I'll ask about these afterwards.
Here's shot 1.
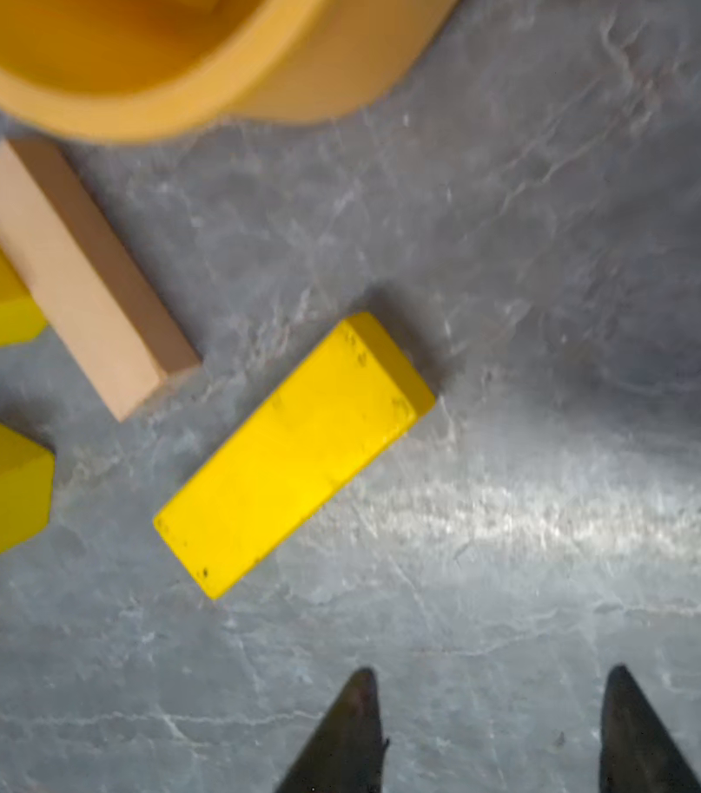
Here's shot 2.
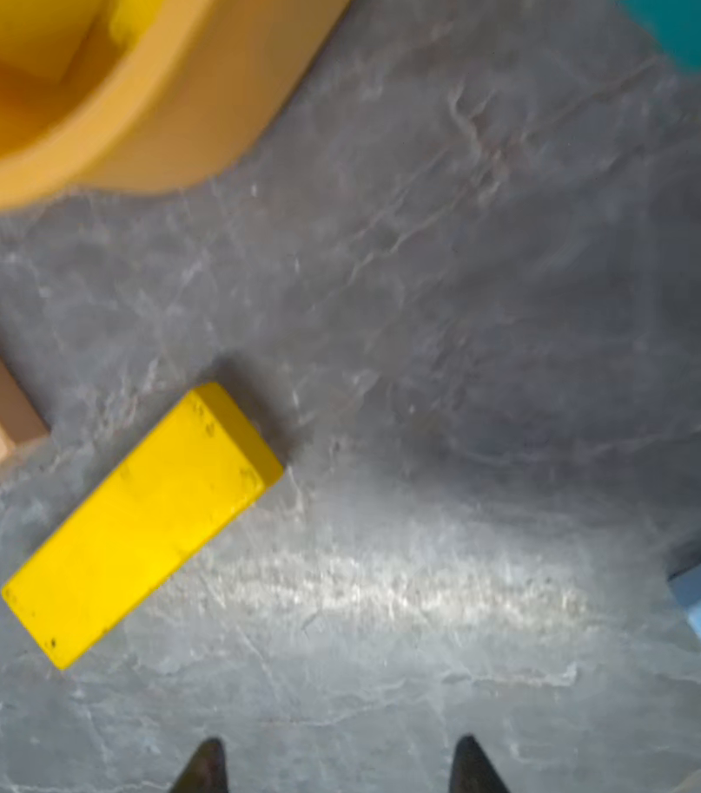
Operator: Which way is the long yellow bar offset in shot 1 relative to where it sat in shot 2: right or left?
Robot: right
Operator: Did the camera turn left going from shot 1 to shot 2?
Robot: no
